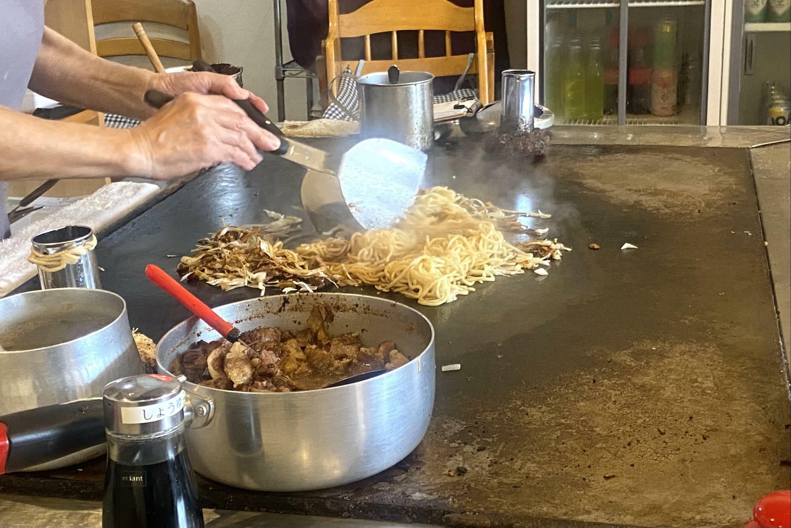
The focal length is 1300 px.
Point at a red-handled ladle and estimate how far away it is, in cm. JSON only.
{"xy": [219, 321], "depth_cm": 120.6}
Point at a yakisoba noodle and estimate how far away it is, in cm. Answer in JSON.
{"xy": [381, 256], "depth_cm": 157.6}
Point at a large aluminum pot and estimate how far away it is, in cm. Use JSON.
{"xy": [320, 414], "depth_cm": 107.7}
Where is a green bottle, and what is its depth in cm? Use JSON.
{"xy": [574, 82], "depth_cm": 296.4}
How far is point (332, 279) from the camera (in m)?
1.524
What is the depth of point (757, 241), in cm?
154.7
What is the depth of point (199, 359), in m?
1.195
